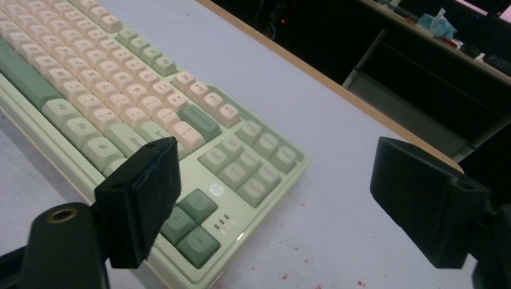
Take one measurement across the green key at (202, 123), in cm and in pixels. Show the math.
True size ≈ 3.7 cm
Opposite edges: (184, 107), (216, 135)
Size in the image = √((216 − 184)² + (135 − 107)²) = 43 px
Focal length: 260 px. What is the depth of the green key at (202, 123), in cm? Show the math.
Distance = focal length × true size ÷ size in the image = 260 × 3.7 ÷ 43 = 22.4 cm
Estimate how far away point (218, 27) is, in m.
0.47
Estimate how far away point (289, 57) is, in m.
0.54
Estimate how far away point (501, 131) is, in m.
1.33
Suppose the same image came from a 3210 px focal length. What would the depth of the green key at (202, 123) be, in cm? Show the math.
Distance = focal length × true size ÷ size in the image = 3210 × 3.7 ÷ 43 = 276.2 cm
